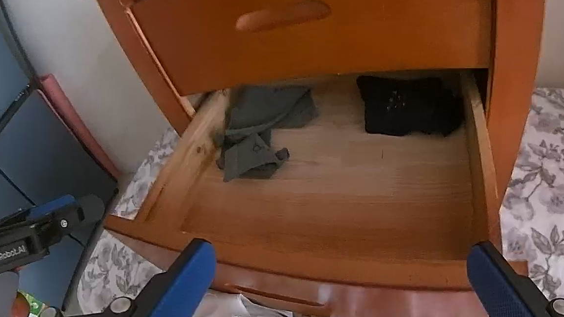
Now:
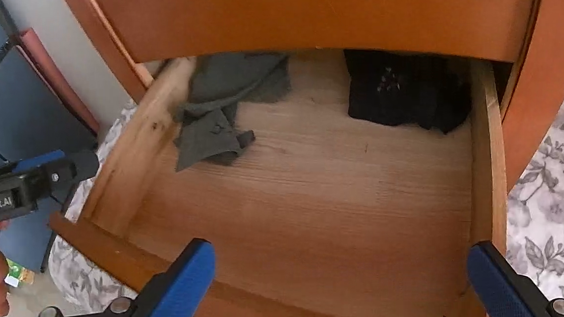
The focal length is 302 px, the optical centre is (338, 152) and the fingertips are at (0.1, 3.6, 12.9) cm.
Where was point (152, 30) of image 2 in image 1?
[199, 66]
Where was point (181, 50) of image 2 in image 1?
[223, 83]
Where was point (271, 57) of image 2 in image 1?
[297, 90]
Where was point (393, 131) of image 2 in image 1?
[402, 140]
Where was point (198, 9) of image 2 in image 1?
[241, 47]
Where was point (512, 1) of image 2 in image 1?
[477, 22]
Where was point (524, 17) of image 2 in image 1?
[488, 32]
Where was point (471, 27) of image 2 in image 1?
[450, 45]
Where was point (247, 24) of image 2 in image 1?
[283, 58]
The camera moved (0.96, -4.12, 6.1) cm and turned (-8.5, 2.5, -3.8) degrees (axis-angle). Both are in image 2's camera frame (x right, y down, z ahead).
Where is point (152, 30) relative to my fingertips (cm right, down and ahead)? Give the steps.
In image 1: (199, 66)
Lens distortion: too large to triangulate
Depth by eye ≈ 23.2 cm
Right of the camera ≈ -17.8 cm
Down from the camera ≈ -11.7 cm
Offset = (right, down, depth) - fingertips = (-17.8, -11.7, 23.2) - (0.1, 3.6, 12.9) = (-17.9, -15.3, 10.3) cm
If I closed now, would that point be between the fingertips? no
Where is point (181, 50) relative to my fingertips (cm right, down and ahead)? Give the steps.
In image 1: (223, 83)
Lens distortion: too large to triangulate
Depth by eye ≈ 24.9 cm
Right of the camera ≈ -15.0 cm
Down from the camera ≈ -9.7 cm
Offset = (right, down, depth) - fingertips = (-15.0, -9.7, 24.9) - (0.1, 3.6, 12.9) = (-15.1, -13.3, 12.0) cm
If I closed now, would that point be between the fingertips? no
